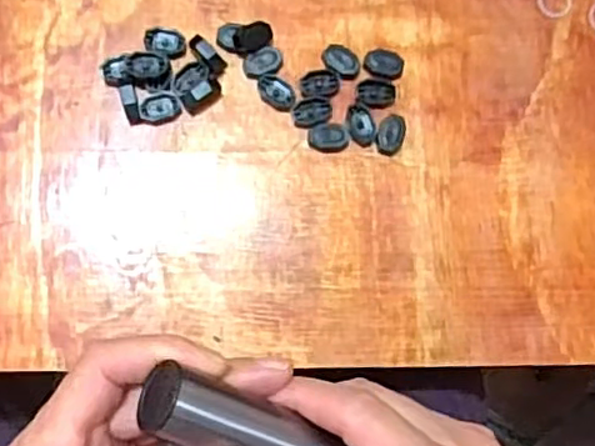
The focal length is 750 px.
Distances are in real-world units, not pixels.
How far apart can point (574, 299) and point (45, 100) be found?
305 millimetres

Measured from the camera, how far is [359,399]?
272mm

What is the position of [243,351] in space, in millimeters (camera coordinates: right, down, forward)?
(-29, 67, 387)

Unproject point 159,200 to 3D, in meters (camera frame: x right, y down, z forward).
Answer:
(-0.074, -0.012, 0.397)

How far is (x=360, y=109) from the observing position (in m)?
0.410

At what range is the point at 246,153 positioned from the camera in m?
0.406

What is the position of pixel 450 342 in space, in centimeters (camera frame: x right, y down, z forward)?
(8.1, 6.4, 40.0)

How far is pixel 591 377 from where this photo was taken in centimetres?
105.9

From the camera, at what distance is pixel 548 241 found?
0.415 meters

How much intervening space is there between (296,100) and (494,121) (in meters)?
0.112

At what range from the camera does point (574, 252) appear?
0.415 metres

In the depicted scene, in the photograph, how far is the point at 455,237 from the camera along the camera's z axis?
0.410m

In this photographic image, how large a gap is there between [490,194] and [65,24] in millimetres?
251

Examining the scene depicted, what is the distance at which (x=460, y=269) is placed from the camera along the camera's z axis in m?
0.407

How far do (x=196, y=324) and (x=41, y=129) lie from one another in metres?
0.132

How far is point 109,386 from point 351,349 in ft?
0.538

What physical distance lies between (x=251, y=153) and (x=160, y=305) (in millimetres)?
95

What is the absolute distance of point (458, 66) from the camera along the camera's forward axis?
1.397 feet
